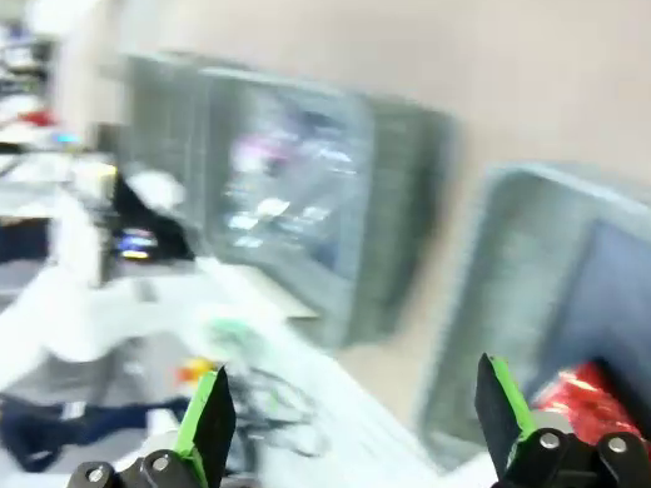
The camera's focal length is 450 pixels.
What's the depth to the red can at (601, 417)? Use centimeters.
23 cm

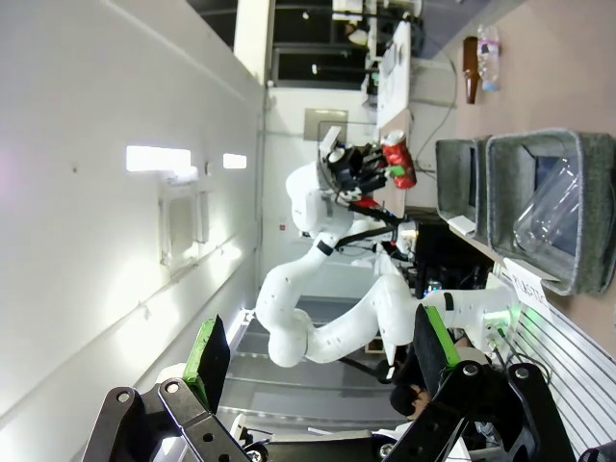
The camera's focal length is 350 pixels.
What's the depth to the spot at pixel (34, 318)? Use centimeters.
132 cm

